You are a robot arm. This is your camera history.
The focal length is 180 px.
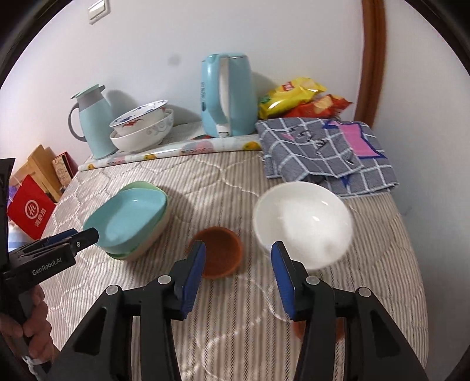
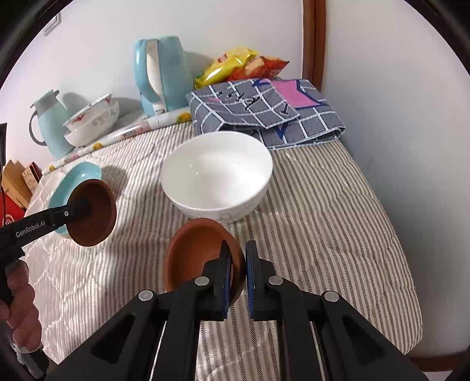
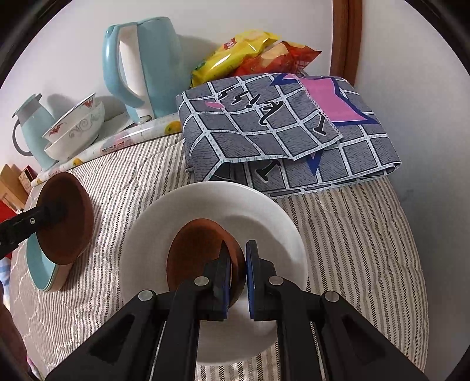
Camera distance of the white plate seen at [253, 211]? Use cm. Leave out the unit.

12.6

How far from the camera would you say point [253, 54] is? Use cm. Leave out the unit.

23.3

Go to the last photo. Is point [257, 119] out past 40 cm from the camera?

no

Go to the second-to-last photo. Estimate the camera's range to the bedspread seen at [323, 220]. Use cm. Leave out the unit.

20.5

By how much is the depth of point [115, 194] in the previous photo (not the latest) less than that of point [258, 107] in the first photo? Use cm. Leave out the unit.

15.4

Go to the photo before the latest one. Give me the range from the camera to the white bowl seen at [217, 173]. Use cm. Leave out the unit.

23.0

